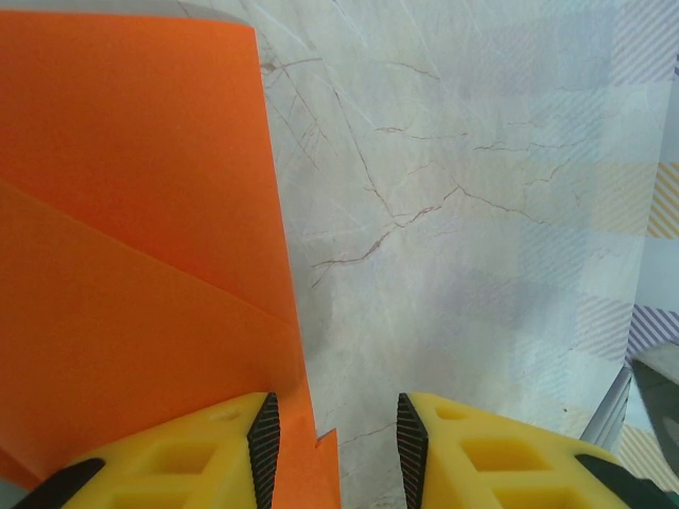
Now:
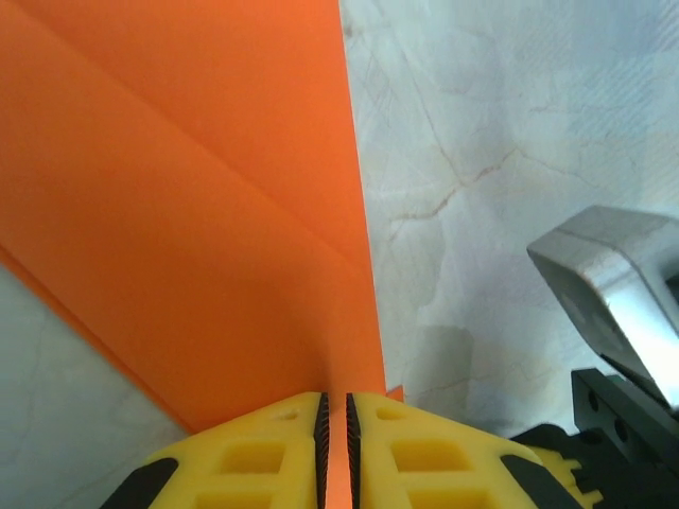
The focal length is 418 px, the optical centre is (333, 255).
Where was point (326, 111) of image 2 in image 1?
[239, 153]
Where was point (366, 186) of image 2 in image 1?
[286, 231]
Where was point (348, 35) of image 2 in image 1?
[269, 70]
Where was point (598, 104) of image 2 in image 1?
[546, 142]
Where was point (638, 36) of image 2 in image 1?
[586, 77]
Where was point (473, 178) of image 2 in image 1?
[410, 219]
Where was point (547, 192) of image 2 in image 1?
[490, 230]
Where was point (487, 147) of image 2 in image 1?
[427, 187]
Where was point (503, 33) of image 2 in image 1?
[448, 71]
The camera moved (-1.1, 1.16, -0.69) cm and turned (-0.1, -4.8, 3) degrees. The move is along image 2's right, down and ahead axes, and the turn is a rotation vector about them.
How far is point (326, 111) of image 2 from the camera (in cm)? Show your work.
Same point in image 1: (239, 153)
Lens distortion: small
Corrected for the turn = (239, 153) rotated by (0.1, 4.8, -3) degrees = (270, 158)
Disparity in x = 270 - 326 = -56 px
Pixels from centre = 270 - 333 = -63 px
Depth = (focal length * move right - pixels from centre * move ahead) / disparity = (418 * (-1.1) - (-63) * (-0.69)) / (-56) = (-459.8 - 43.47) / (-56) = -503.27 / (-56) = 9.0 cm
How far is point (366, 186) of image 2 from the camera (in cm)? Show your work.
Same point in image 1: (286, 231)
Lens distortion: small
Corrected for the turn = (286, 231) rotated by (0.1, 4.8, -3) degrees = (320, 232)
Disparity in x = 320 - 366 = -46 px
Pixels from centre = 320 - 333 = -13 px
Depth = (focal length * move right - pixels from centre * move ahead) / disparity = (418 * (-1.1) - (-13) * (-0.69)) / (-46) = (-459.8 - 8.97) / (-46) = -468.77 / (-46) = 10.2 cm
